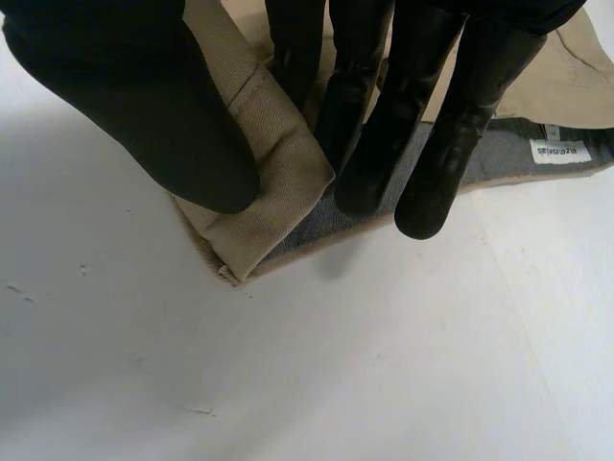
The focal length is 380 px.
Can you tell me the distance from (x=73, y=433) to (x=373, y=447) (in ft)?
0.344

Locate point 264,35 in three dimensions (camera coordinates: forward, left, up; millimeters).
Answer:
(174, 18, 89)

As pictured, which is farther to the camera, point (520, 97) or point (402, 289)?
point (520, 97)

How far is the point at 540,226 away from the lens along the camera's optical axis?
23.2cm

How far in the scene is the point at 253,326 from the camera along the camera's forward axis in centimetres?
13.7

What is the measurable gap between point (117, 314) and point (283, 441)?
2.82 inches

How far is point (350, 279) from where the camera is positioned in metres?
0.160

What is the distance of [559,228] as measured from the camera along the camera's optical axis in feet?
0.794

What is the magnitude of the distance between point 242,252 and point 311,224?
39 mm

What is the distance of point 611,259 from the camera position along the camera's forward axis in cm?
26.2

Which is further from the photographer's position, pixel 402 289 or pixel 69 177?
pixel 402 289

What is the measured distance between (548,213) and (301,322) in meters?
0.189

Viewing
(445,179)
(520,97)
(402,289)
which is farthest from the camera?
(520,97)

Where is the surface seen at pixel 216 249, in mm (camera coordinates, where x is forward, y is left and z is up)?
(131, 30, -8)

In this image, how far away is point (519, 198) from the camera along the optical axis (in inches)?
9.07

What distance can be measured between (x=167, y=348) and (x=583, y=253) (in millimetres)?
262

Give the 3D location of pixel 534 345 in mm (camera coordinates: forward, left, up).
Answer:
(203, -125, -64)

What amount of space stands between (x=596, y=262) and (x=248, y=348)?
247 millimetres

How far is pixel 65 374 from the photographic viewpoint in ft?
0.365

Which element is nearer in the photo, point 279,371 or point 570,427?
point 279,371

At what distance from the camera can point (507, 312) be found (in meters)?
0.200

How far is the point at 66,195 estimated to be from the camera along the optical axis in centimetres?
12.1

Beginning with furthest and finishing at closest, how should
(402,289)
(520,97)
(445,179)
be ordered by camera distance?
1. (520,97)
2. (402,289)
3. (445,179)
